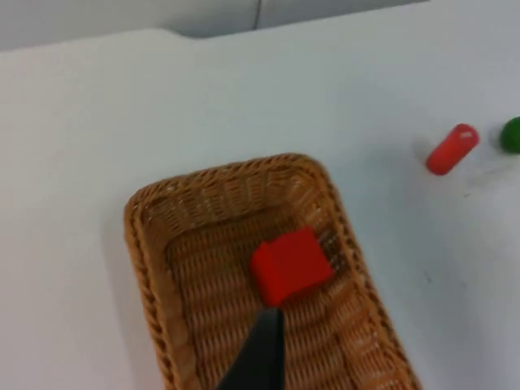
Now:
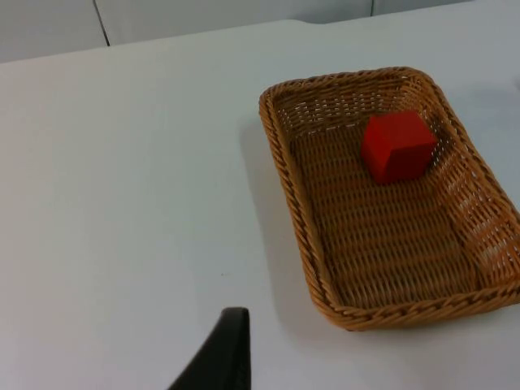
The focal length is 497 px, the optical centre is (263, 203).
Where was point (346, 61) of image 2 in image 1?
[228, 106]
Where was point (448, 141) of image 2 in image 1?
[343, 263]
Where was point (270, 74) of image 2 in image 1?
[135, 125]
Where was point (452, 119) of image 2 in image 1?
[348, 237]
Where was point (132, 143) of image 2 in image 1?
out of view
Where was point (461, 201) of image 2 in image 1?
[355, 339]
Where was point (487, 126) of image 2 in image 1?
[378, 206]
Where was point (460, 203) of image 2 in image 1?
[354, 340]
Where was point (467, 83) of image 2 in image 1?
[359, 143]
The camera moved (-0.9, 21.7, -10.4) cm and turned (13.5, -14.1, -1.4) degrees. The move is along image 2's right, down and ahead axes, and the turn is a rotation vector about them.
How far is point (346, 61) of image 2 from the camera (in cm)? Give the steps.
In image 1: (228, 106)
Lens distortion: small
Without the rotation = (228, 106) rotated by (-13.5, 14.1, 1.4) degrees = (352, 225)
Disparity in y = 225 - 61 = 164 px
Pixels from centre = 225 - 203 = 22 px
Depth = (focal length * move down - pixels from centre * move ahead) / disparity = (497 * 21.7 - 22 * (-10.4)) / 164 = (10784.9 - (-228.8)) / 164 = 11013.7 / 164 = 67.2 cm
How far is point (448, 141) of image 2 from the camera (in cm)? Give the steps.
In image 1: (343, 263)
Lens distortion: small
Without the rotation = (343, 263) rotated by (-13.5, 14.1, 1.4) degrees = (483, 402)
Disparity in y = 402 - 141 = 261 px
Pixels from centre = 402 - 203 = 199 px
Depth = (focal length * move down - pixels from centre * move ahead) / disparity = (497 * 21.7 - 199 * (-10.4)) / 261 = (10784.9 - (-2069.6)) / 261 = 12854.5 / 261 = 49.3 cm
